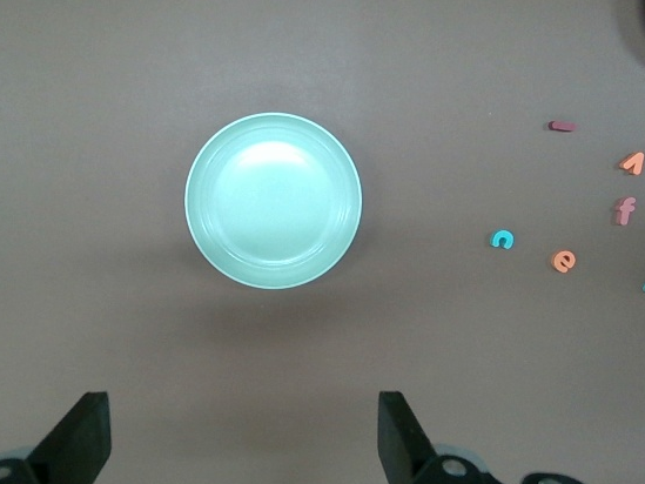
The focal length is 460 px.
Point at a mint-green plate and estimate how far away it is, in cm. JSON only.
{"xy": [274, 189], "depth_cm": 52.6}
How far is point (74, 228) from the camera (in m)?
0.535
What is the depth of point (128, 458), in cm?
58.1
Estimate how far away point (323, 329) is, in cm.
55.7
